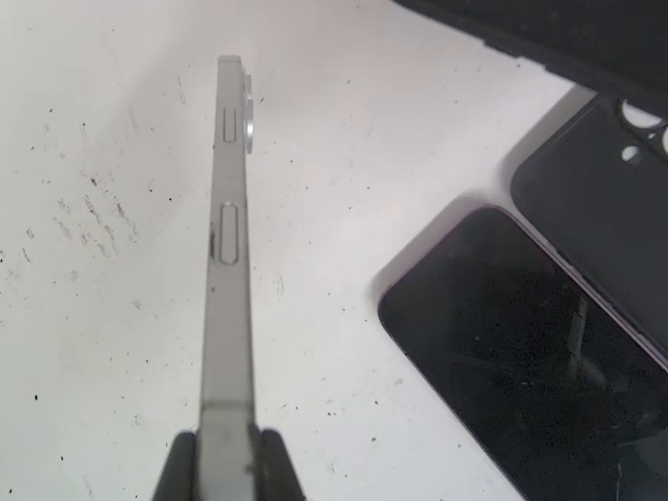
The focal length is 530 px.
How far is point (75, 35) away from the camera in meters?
0.318

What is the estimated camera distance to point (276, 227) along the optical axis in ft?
0.916

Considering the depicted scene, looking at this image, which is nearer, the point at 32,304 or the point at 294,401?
the point at 294,401

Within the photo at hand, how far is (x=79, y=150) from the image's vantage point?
0.319 metres

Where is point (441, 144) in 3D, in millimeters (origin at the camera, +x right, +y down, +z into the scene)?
(47, -46, 253)

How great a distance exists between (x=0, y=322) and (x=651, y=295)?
1.197 feet

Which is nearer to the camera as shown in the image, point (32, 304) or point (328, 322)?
point (328, 322)

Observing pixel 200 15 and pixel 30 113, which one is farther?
pixel 30 113

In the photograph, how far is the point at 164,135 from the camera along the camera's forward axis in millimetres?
299

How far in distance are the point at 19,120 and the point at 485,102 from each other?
0.301 meters

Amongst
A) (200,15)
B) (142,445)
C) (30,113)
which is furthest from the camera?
(30,113)

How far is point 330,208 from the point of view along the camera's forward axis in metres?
0.270

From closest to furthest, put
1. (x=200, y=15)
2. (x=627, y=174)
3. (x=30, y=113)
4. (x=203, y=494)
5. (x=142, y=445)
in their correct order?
1. (x=203, y=494)
2. (x=627, y=174)
3. (x=200, y=15)
4. (x=142, y=445)
5. (x=30, y=113)

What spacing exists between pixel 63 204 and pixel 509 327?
26.4 centimetres

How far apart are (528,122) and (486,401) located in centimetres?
11.0

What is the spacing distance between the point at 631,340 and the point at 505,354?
0.043m

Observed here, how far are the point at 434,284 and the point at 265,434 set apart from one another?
0.162m

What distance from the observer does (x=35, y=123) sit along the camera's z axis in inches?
13.04

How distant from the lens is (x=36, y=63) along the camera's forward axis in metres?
0.330

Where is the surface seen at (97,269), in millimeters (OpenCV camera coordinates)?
(-148, 11, 318)

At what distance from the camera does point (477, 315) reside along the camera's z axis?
244mm

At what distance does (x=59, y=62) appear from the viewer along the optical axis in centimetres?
32.3

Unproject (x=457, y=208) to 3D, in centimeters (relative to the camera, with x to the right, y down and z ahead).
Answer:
(5.2, -1.9, 25.3)
